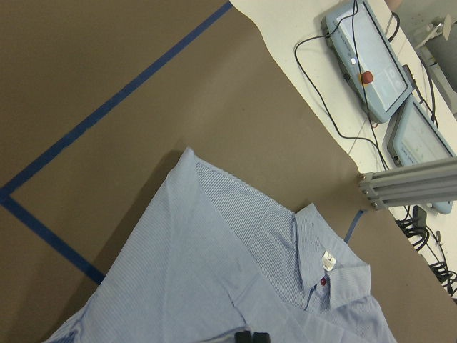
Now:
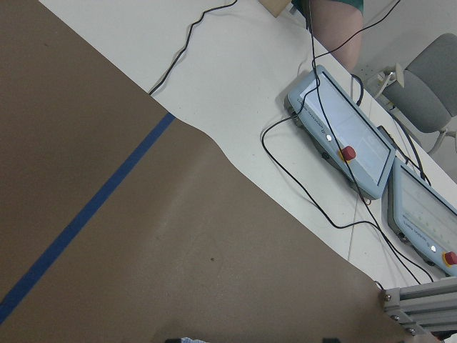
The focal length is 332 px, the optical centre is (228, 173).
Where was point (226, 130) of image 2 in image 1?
[267, 35]
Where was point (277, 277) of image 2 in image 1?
[285, 136]
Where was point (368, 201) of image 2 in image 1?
[375, 125]
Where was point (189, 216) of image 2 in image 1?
[232, 77]
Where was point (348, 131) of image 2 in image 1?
[372, 60]
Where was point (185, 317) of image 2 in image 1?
[221, 136]
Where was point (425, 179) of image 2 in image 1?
[434, 121]
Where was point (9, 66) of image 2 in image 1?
out of view
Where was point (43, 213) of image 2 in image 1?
[144, 45]
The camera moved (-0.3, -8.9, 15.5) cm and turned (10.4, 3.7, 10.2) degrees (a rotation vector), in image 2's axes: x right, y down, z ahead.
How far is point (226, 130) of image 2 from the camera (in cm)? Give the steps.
In image 1: (267, 35)
Lens distortion: small
Corrected for the turn = (267, 35) rotated by (-10.4, -3.7, -10.2) degrees = (226, 99)
Disparity in y = 99 - 130 = -31 px
Pixels from centre = 99 - 173 = -74 px
Depth = (focal length * move down - pixels from centre * move ahead) / disparity = (332 * (-8.9) - (-74) * 15.5) / (-31) = (-2954.8 - (-1147)) / (-31) = -1807.8 / (-31) = 58.3 cm
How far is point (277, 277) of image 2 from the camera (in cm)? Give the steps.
In image 1: (285, 136)
Lens distortion: small
Corrected for the turn = (285, 136) rotated by (-10.4, -3.7, -10.2) degrees = (261, 189)
Disparity in y = 189 - 277 = -88 px
Pixels from centre = 189 - 173 = 16 px
Depth = (focal length * move down - pixels from centre * move ahead) / disparity = (332 * (-8.9) - 16 * 15.5) / (-88) = (-2954.8 - 248) / (-88) = -3202.8 / (-88) = 36.4 cm
